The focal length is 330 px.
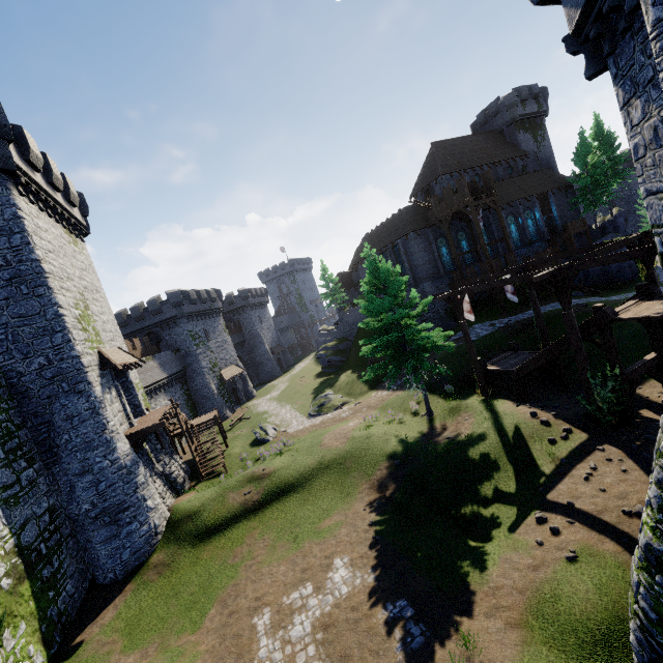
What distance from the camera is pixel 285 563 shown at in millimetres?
13359

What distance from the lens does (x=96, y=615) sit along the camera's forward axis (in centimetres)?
1359

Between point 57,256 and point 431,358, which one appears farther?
point 431,358

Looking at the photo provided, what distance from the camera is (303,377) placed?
5209cm

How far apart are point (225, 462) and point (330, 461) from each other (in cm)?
1142

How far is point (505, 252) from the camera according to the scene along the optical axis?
40.4 m

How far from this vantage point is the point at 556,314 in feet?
92.7

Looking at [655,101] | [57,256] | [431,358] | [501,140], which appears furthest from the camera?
[501,140]

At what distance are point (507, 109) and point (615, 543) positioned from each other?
53.8 m

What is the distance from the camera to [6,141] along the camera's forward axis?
15633 mm

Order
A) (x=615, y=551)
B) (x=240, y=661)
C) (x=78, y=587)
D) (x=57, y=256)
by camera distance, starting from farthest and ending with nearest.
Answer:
(x=57, y=256), (x=78, y=587), (x=240, y=661), (x=615, y=551)

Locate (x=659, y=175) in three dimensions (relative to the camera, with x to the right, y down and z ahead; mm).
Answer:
(8291, -3943, 8383)

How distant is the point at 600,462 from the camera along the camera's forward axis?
11742 mm

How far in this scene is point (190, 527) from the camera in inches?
672

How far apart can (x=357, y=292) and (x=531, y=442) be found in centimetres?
4743

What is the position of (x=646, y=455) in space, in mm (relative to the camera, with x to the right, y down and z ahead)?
(10713, 4204, 11258)

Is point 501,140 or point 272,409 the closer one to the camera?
point 272,409

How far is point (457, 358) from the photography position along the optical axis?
25.9 meters

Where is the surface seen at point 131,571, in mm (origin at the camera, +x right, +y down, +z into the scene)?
(-9297, 11123, 15375)

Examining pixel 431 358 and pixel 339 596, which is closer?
pixel 339 596

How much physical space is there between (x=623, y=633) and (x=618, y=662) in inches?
22.9

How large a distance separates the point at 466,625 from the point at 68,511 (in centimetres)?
1729

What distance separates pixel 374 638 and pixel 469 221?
115ft
